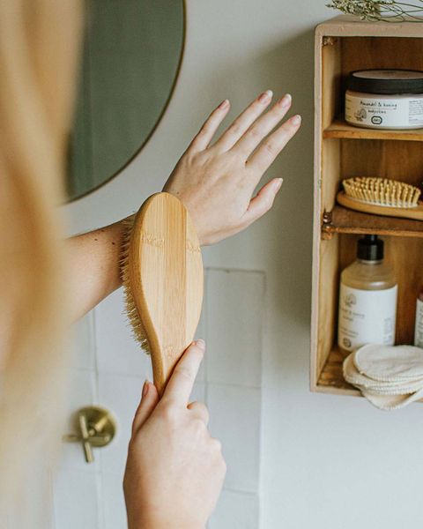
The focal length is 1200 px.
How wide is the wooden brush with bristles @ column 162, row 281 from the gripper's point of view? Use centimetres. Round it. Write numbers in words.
Seven centimetres.
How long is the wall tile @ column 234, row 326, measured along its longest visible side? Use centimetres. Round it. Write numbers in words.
Fourteen centimetres.
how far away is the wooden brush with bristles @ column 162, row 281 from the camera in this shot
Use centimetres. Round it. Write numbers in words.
One hundred four centimetres.
